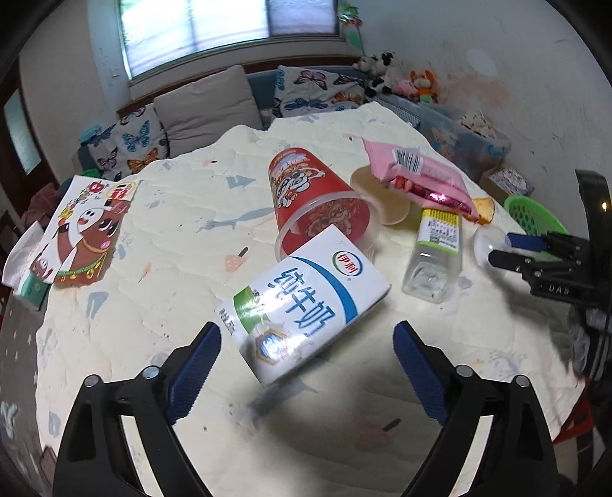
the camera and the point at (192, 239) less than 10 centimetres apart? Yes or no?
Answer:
No.
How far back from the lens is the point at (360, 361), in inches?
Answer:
6.7 inches.
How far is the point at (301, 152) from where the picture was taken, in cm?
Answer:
21.6 centimetres.
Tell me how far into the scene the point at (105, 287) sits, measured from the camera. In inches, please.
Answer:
9.1 inches.
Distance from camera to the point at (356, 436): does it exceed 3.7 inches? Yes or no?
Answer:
Yes.
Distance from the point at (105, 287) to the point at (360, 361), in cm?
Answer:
32.0 centimetres.
